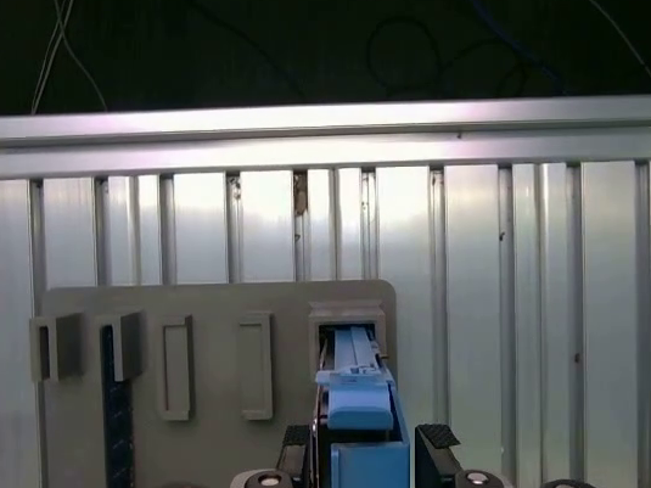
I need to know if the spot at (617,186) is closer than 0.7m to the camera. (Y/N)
Y

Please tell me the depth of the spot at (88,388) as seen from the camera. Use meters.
0.282m, roughly.

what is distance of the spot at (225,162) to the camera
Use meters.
Maybe 0.290m.

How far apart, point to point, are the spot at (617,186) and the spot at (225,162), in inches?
approx 9.1in

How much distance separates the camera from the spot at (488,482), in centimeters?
That's 10.5cm.

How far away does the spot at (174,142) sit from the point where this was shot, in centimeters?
Estimated at 29.2cm.

